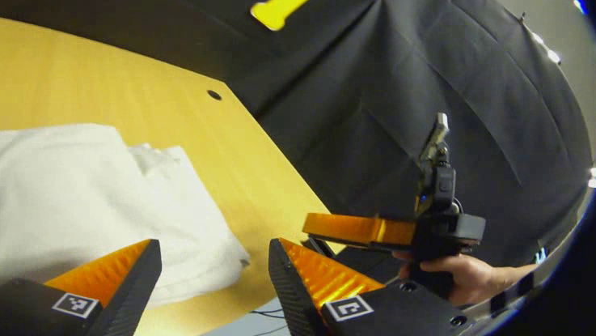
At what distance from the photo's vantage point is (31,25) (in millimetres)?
264

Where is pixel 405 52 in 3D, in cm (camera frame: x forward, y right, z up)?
(82.8, 43.7, 44.8)

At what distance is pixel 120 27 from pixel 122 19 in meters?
0.029

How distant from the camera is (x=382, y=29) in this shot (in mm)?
760

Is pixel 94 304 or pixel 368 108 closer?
pixel 94 304

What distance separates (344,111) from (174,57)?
25.65 inches

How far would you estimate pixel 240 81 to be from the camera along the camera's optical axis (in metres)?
0.851

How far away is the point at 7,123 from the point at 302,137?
949 mm

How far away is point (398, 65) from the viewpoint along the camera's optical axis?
2.831ft

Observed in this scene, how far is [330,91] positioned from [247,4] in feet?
1.490

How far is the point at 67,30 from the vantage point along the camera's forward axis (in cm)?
34.7

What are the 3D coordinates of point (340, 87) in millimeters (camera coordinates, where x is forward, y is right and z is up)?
(892, 164, 316)

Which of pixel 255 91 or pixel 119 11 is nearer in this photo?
pixel 119 11

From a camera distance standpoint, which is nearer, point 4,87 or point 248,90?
point 4,87

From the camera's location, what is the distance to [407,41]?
0.795 metres

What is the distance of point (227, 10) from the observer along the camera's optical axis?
0.544 meters

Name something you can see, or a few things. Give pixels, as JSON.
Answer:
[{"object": "trousers", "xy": [90, 199]}]

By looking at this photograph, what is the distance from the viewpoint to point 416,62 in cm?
87.7
